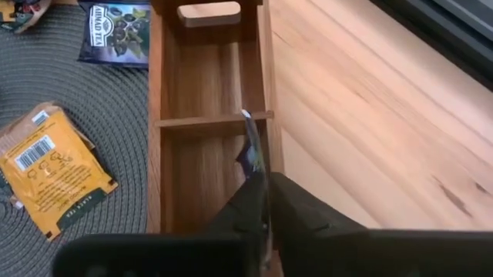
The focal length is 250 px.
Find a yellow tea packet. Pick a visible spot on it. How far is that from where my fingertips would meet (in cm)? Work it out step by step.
Where the fingertips would meet: at (268, 182), depth ≈ 10.9 cm
Yellow tea packet: at (57, 178), depth ≈ 18.6 cm
Ahead = object depth − fingertip depth = 18.6 − 10.9 = 7.7 cm
Right of the fingertips ≈ -15.1 cm
Down from the fingertips ≈ 1.0 cm
Total distance = √(ahead² + right² + down²) = √(7.7² + (-15.1)² + 1.0²) = 17.0 cm
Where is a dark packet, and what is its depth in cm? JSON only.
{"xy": [117, 38], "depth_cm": 19.8}
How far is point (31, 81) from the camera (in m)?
0.216
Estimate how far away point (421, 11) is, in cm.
18.8
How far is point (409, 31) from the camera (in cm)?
20.0
